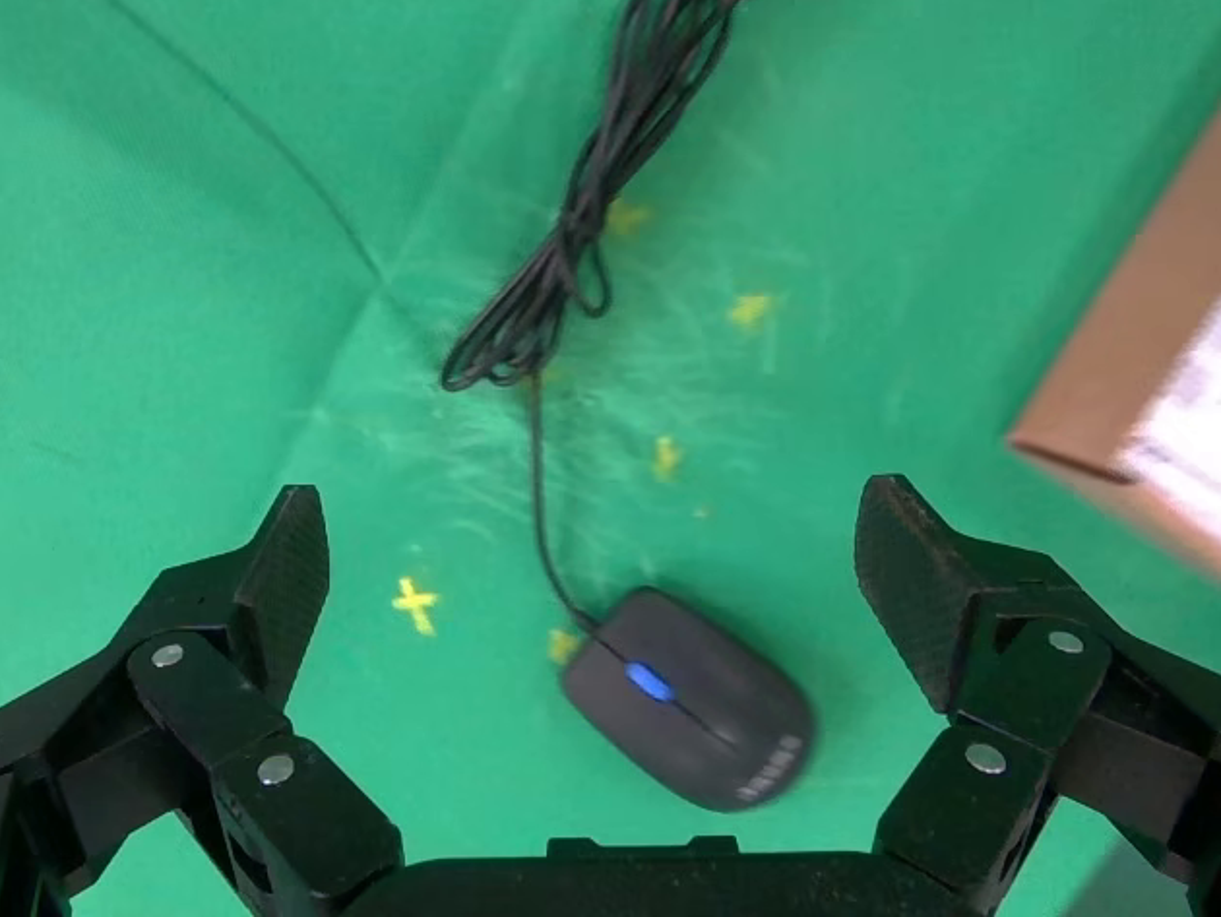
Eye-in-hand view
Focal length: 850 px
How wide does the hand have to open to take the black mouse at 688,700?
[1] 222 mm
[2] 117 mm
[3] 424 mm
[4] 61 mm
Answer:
[4] 61 mm
